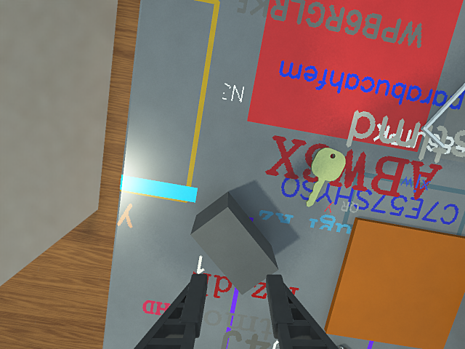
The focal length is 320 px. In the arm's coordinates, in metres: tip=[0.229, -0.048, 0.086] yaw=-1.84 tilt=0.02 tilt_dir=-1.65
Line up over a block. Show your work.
Block: at (234, 243)
Where the gripper would land: (234, 226)
Gap right in the picture ~ 0.000 m
Gap up in the picture ~ -0.014 m
Picture right, in the arm's axes = (cos(yaw), sin(yaw)) = (cos(-1.84), sin(-1.84)) = (-0.266, -0.964)
Picture up, in the arm's axes = (-sin(yaw), cos(yaw)) = (0.964, -0.266)
Move = gap right * picture right + gap up * picture up = 0.000 * (-0.266, -0.964) + (-0.014) * (0.964, -0.266) = (-0.013, 0.004) m
New position = tip + move = (0.229, -0.048) + (-0.013, 0.004) = (0.216, -0.044) m
Length of the move = sqrt((-0.013)**2 + 0.004**2) = 0.014 m
Lined up to begin with (within 0.02 m)? 0.014 < 0.02, so yes
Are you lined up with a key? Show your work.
Key: at (325, 169)
Where the gripper would land: (234, 226)
Gap right in the picture ~ 0.072 m
Gap up in the picture ~ 0.032 m
Picture right, in the arm's axes = (cos(yaw), sin(yaw)) = (cos(-1.84), sin(-1.84)) = (-0.266, -0.964)
Picture up, in the arm's axes = (-sin(yaw), cos(yaw)) = (0.964, -0.266)
Move = gap right * picture right + gap up * picture up = 0.072 * (-0.266, -0.964) + 0.032 * (0.964, -0.266) = (0.012, -0.078) m
New position = tip + move = (0.229, -0.048) + (0.012, -0.078) = (0.241, -0.126) m
Length of the move = sqrt(0.012**2 + (-0.078)**2) = 0.079 m
Lined up (within 0.02 m)? 0.079 >= 0.02, so no
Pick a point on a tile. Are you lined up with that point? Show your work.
Tile: at (398, 285)
Where the gripper would land: (234, 226)
Gap right in the picture ~ 0.140 m
Gap up in the picture ~ -0.067 m
Picture right, in the arm's axes = (cos(yaw), sin(yaw)) = (cos(-1.84), sin(-1.84)) = (-0.266, -0.964)
Picture up, in the arm's axes = (-sin(yaw), cos(yaw)) = (0.964, -0.266)
Move = gap right * picture right + gap up * picture up = 0.140 * (-0.266, -0.964) + (-0.067) * (0.964, -0.266) = (-0.102, -0.117) m
New position = tip + move = (0.229, -0.048) + (-0.102, -0.117) = (0.127, -0.165) m
Length of the move = sqrt((-0.102)**2 + (-0.117)**2) = 0.155 m
Lined up (within 0.02 m)? 0.155 >= 0.02, so no
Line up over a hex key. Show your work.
Hex key: at (437, 115)
Where the gripper would land: (234, 226)
Gap right in the picture ~ 0.156 m
Gap up in the picture ~ 0.075 m
Picture right, in the arm's axes = (cos(yaw), sin(yaw)) = (cos(-1.84), sin(-1.84)) = (-0.266, -0.964)
Picture up, in the arm's axes = (-sin(yaw), cos(yaw)) = (0.964, -0.266)
Move = gap right * picture right + gap up * picture up = 0.156 * (-0.266, -0.964) + 0.075 * (0.964, -0.266) = (0.031, -0.170) m
New position = tip + move = (0.229, -0.048) + (0.031, -0.170) = (0.260, -0.218) m
Length of the move = sqrt(0.031**2 + (-0.170)**2) = 0.173 m
Lined up to begin with (within 0.02 m)? 0.173 >= 0.02, so no
